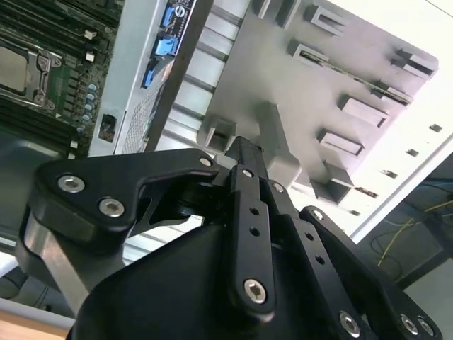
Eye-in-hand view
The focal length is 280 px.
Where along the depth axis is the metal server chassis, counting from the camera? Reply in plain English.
Looks like 7 cm.
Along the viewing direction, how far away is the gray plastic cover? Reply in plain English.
Somewhere near 31 cm.
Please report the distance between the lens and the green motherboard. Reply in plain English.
Estimated at 30 cm.
